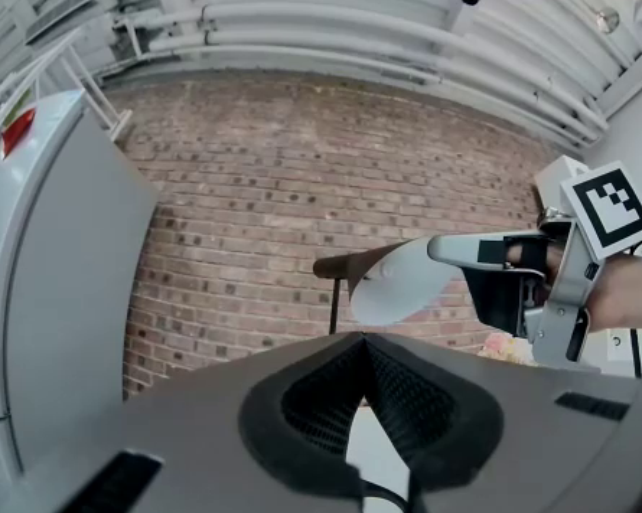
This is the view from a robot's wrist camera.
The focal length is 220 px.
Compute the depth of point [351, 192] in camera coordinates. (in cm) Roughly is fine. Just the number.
95
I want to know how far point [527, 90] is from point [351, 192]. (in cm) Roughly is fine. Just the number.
164
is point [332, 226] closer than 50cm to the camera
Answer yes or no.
No.
